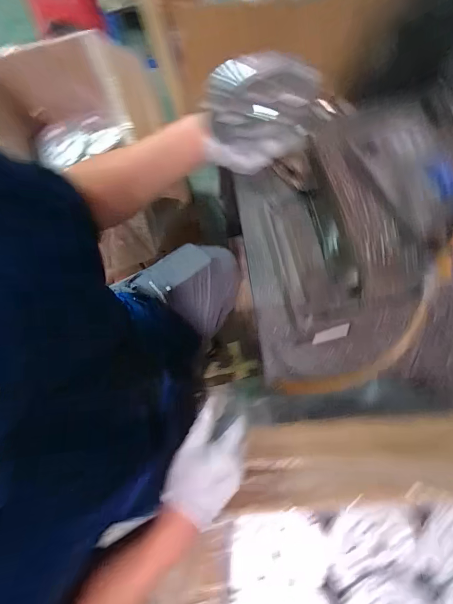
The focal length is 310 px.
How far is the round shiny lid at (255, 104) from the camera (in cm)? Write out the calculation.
Opposite edges: (204, 97), (320, 96)
True span ≈ 13.5 cm
Span in pixels = √((320 − 204)² + (97 − 96)²) = 116 px
Distance from the camera = focal length × true span / span in pixels = 310 × 13.5 / 116 = 36.1 cm
